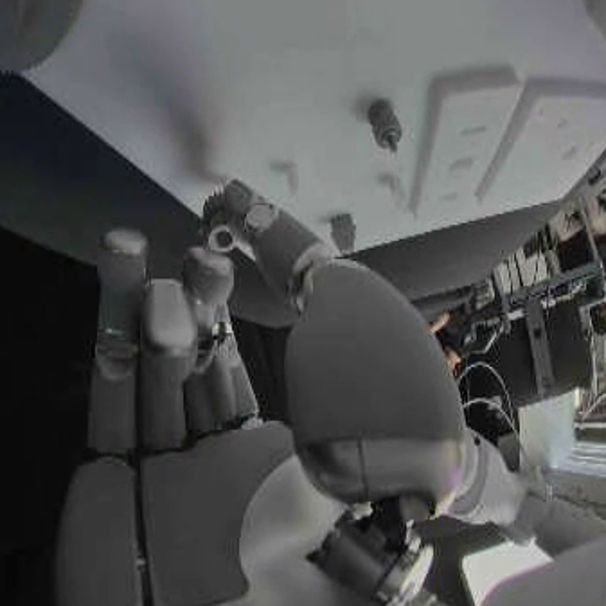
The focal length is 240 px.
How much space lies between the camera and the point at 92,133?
7.9 centimetres

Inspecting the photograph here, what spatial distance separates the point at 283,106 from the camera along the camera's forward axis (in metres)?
0.10

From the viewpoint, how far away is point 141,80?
0.218 feet

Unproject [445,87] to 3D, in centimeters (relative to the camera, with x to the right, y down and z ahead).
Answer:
(7.3, -8.1, 9.0)

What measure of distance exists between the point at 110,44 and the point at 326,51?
0.276 ft

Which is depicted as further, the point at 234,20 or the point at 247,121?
the point at 247,121

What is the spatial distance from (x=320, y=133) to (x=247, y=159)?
4.2 cm

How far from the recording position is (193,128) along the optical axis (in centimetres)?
9.7

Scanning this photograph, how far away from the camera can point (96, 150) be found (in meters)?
0.09

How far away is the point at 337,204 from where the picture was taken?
179 mm

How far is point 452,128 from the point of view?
0.11 m

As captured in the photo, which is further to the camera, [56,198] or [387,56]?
[56,198]

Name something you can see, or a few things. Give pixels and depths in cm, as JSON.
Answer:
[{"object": "short peg", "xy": [385, 124], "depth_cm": 9.9}]

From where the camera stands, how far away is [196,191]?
0.14m

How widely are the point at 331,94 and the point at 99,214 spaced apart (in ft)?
0.57

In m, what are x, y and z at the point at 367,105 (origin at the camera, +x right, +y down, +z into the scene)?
(0.034, -0.076, 0.102)

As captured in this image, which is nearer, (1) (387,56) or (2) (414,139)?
(1) (387,56)

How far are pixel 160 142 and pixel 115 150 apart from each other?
28 millimetres
